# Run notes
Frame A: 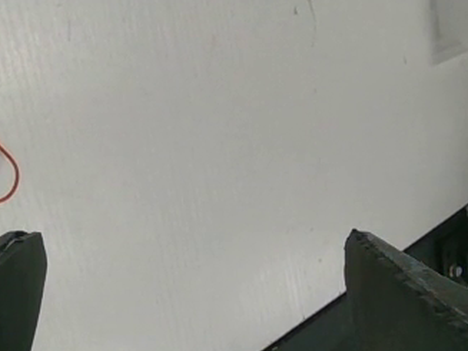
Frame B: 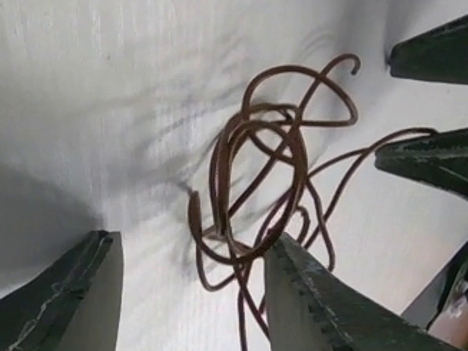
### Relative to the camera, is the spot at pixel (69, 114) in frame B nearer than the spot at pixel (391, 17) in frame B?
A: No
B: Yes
B

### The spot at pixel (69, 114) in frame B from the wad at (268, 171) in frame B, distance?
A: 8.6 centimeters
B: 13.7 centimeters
A

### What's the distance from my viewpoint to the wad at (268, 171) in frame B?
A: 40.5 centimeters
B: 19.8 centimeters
B

